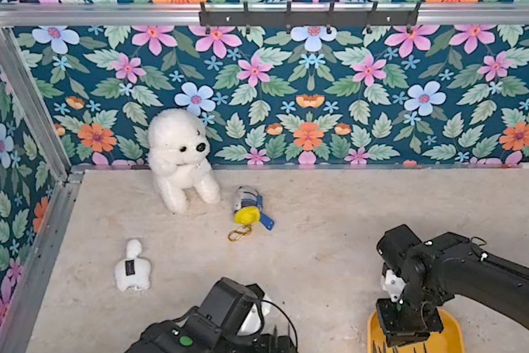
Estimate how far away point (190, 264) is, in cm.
105.9
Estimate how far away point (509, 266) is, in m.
0.617
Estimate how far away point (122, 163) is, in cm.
125.7
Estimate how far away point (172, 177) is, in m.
1.092
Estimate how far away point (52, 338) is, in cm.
95.6
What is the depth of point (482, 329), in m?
0.966
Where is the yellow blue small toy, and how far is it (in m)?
(246, 206), 1.096 m
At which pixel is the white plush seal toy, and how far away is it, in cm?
(179, 146), 102.8 cm
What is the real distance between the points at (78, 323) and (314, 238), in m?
0.503
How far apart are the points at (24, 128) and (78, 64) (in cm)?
20.2
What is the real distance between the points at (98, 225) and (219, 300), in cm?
57.3
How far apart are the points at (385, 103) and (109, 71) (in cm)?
59.2
